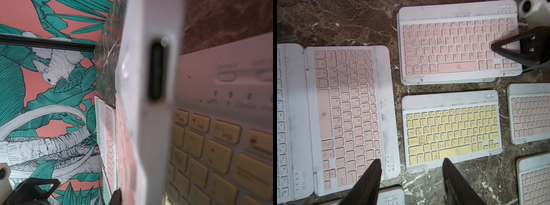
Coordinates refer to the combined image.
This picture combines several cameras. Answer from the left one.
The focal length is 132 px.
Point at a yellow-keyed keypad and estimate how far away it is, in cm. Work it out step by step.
Location: (225, 151)
Edges: (212, 165), (222, 144)
Size in the image = sqrt((222 - 212)**2 + (165 - 144)**2) = 23 px
True size ~ 1.4 cm
Distance = focal length * true size / size in the image = 132 * 1.4 / 23 = 8.0 cm
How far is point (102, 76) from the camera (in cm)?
46.8
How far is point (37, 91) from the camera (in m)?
0.66
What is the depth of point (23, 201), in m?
0.29
